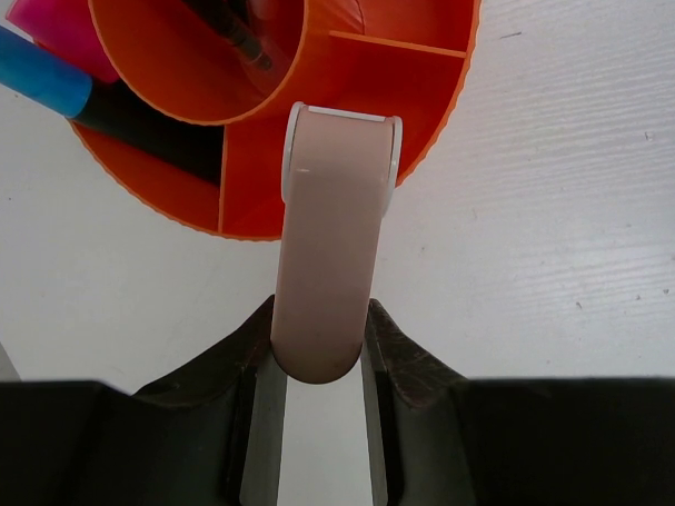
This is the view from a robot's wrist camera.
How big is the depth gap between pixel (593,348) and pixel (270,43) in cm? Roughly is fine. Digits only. 8
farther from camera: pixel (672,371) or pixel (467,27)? pixel (672,371)
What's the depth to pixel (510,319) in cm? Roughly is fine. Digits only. 25
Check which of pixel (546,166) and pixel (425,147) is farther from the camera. pixel (546,166)
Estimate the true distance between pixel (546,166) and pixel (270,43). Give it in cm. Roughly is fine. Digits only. 15
